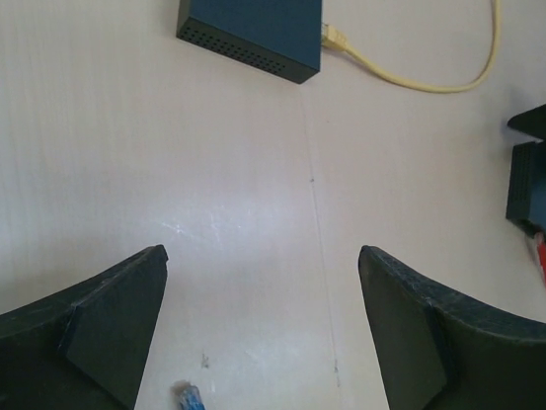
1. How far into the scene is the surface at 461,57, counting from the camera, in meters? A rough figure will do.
The surface at 461,57 sits about 0.43 m away.
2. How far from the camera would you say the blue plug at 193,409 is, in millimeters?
About 212 mm.
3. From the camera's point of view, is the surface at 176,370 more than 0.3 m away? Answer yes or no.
No
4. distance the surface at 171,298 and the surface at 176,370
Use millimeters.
Around 41 mm.
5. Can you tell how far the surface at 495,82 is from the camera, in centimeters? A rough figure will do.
The depth is 46 cm.
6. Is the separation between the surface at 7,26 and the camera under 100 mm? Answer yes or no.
No
